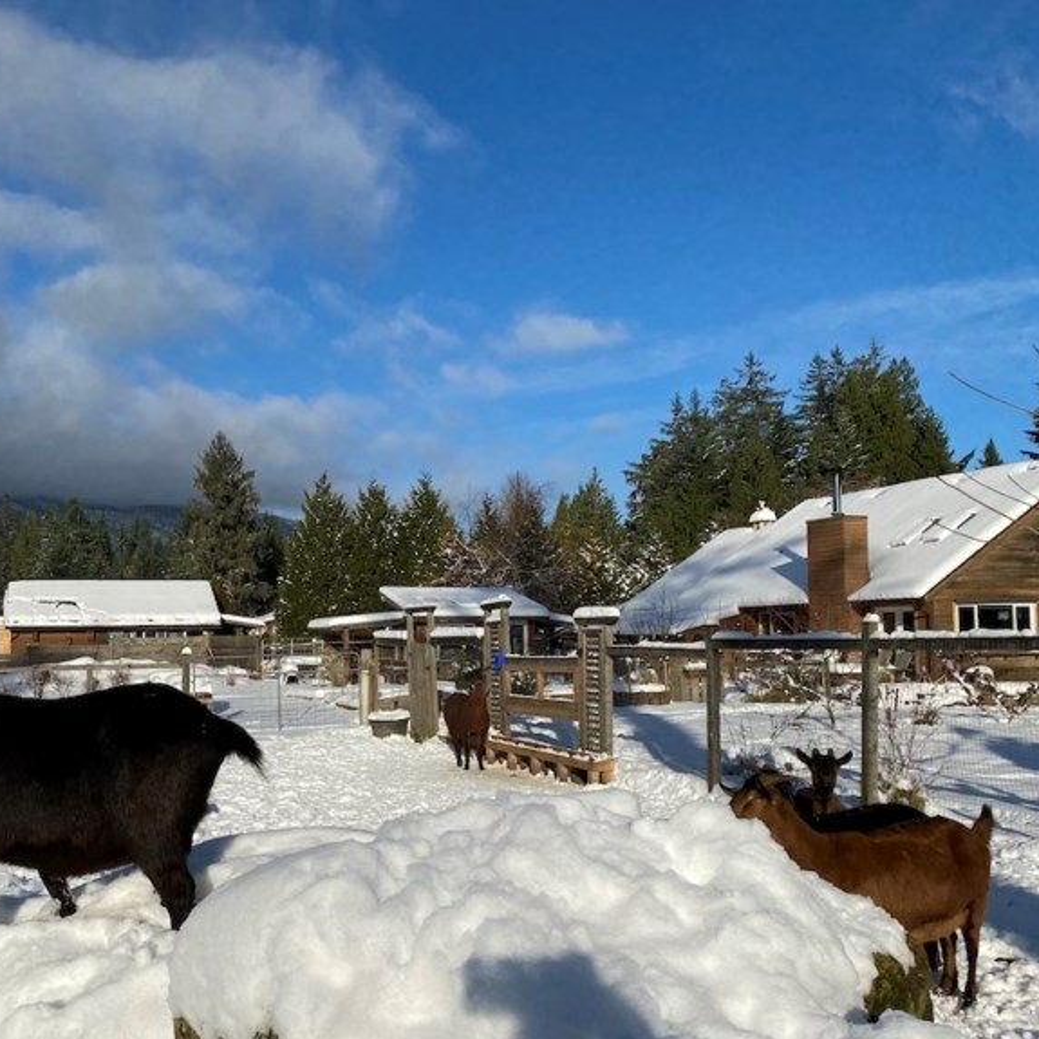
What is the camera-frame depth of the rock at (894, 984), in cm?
379.0
